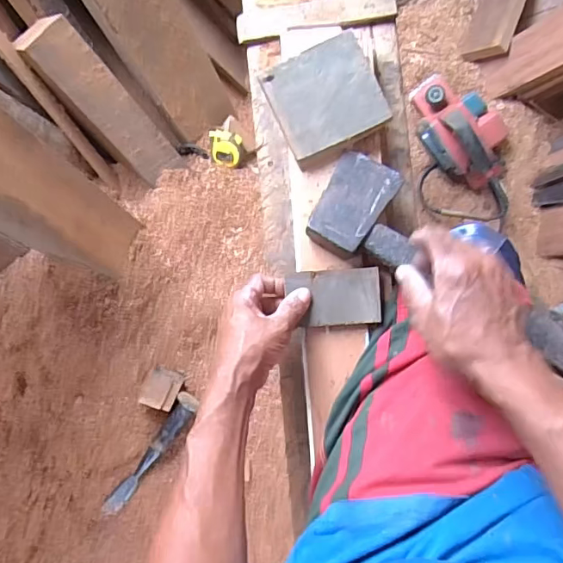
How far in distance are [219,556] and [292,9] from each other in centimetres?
59.8

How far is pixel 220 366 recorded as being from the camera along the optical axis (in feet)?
1.510

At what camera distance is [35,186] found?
0.610 metres

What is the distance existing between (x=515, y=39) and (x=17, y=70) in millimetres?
932

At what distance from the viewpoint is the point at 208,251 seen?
2.841 feet

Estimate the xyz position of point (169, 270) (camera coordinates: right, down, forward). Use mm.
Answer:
(-189, -18, 834)

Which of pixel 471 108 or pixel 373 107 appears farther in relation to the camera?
pixel 471 108

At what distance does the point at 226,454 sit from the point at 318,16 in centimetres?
51.0

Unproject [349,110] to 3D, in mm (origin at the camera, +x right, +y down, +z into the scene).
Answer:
(73, -182, 530)

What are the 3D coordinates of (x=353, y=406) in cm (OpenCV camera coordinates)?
(7.4, 12.9, 51.2)

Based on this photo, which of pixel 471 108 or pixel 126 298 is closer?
pixel 126 298

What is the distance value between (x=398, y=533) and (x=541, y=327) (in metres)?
0.241

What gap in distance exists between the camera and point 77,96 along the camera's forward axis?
779mm

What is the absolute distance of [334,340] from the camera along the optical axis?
53.8 centimetres

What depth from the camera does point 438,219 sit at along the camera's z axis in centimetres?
113.4

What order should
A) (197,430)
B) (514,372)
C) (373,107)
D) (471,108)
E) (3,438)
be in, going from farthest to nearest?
(471,108) > (3,438) > (373,107) > (197,430) > (514,372)

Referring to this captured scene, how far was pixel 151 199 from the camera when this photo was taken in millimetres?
915

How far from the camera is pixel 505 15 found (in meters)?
0.997

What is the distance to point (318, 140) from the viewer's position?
20.93 inches

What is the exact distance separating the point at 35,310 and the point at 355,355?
49.9 cm

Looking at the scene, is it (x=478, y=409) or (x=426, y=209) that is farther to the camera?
(x=426, y=209)

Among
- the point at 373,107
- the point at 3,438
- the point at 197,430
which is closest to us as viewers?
the point at 197,430

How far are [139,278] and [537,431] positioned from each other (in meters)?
0.629
